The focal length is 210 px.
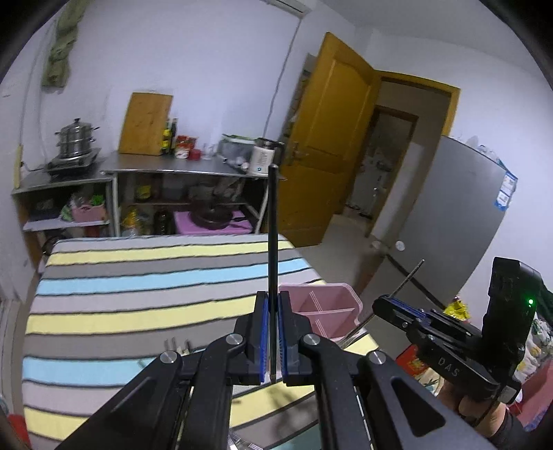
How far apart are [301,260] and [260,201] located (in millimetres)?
1021

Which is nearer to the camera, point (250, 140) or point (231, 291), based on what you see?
point (231, 291)

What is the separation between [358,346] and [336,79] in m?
1.709

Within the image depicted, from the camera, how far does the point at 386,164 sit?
349.8cm

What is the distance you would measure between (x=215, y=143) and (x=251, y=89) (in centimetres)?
52.2

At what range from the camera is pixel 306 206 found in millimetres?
1882

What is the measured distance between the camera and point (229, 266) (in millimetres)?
547

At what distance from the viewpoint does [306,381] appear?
0.218 feet

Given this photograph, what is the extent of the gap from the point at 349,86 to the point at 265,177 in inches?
42.42

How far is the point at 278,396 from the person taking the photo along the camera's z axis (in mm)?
289

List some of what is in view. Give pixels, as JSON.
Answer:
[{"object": "black chopstick", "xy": [273, 224]}]

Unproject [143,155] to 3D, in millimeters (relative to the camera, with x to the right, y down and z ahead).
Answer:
(-871, -573, 1145)

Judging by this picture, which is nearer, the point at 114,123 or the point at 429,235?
the point at 429,235

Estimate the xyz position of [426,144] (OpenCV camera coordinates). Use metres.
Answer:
(2.009, -1.272, 2.054)

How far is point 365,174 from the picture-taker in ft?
11.468

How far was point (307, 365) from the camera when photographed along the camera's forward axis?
6.9 centimetres

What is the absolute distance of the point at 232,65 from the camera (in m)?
1.148
